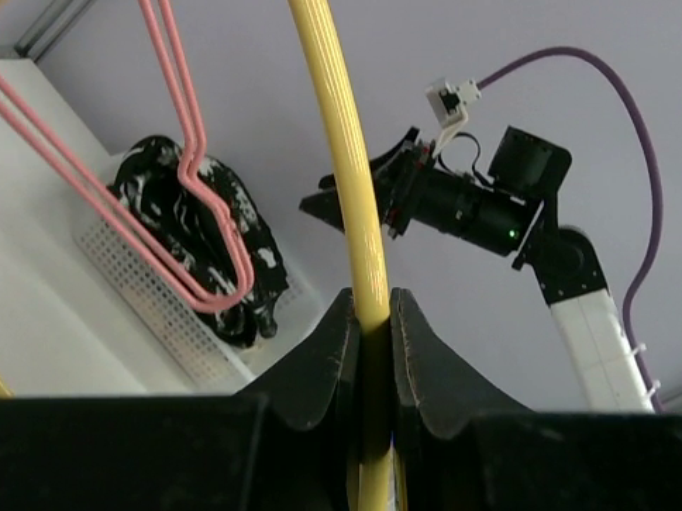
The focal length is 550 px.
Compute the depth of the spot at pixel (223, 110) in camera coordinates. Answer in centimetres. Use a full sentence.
From the lens, the spot at pixel (223, 110) is about 83.6 cm away.
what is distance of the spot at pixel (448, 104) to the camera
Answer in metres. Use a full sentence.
The camera sees the spot at pixel (448, 104) at a depth of 0.493 m.
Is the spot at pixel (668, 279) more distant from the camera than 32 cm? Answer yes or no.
yes
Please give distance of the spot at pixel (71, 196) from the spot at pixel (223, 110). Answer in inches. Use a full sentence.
The spot at pixel (223, 110) lies at a distance from the spot at pixel (71, 196) of about 9.7 in.
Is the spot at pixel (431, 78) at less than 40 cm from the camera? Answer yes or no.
no
